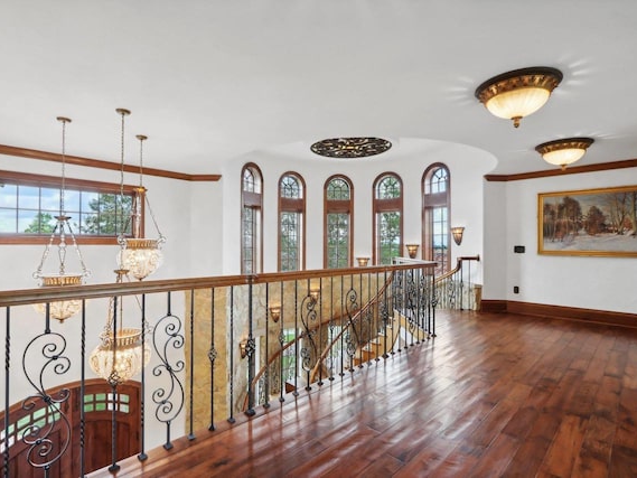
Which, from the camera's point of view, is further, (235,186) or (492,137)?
(235,186)

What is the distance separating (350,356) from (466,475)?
1.39 m

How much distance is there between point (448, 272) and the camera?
7029 millimetres

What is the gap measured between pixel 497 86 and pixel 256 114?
7.30 ft

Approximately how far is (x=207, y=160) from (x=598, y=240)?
641 centimetres

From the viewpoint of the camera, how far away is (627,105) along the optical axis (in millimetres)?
3285

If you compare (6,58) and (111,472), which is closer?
(111,472)

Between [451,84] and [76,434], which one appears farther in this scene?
[76,434]

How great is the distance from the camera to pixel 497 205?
6.45 meters

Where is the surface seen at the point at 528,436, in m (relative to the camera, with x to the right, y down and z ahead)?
(1.37, 1.29, 2.25)

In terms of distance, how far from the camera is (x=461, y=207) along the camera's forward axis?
24.1ft

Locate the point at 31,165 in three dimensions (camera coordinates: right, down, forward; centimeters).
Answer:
(-409, -106, 475)

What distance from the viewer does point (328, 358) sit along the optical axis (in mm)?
7742

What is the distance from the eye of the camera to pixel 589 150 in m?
4.81

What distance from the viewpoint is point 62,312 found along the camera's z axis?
3.06 metres

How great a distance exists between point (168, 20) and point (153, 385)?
6.00 metres

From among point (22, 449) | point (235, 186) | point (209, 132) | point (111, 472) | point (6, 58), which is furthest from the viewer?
point (235, 186)

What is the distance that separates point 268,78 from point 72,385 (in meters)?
5.56

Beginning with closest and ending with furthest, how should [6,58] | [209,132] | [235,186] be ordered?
1. [6,58]
2. [209,132]
3. [235,186]

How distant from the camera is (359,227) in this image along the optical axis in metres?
8.71

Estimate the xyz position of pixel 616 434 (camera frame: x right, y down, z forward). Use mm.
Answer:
(1972, 1297, 2295)

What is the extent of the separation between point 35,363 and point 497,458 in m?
5.81

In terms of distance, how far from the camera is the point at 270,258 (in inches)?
320
